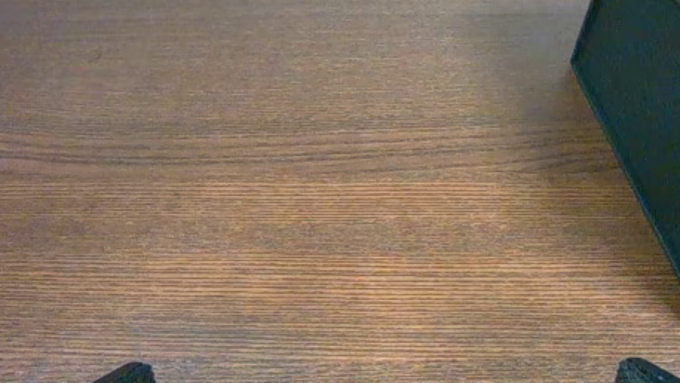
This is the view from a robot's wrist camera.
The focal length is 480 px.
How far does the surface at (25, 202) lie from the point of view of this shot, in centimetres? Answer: 27.0
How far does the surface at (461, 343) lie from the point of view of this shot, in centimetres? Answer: 20.1
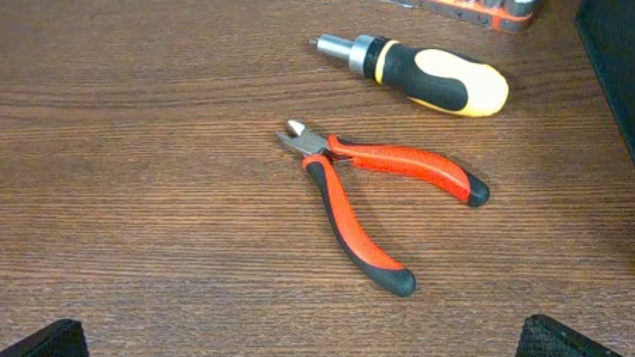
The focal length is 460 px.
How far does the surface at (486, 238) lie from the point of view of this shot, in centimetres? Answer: 21.1
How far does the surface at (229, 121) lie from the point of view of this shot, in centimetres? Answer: 26.3
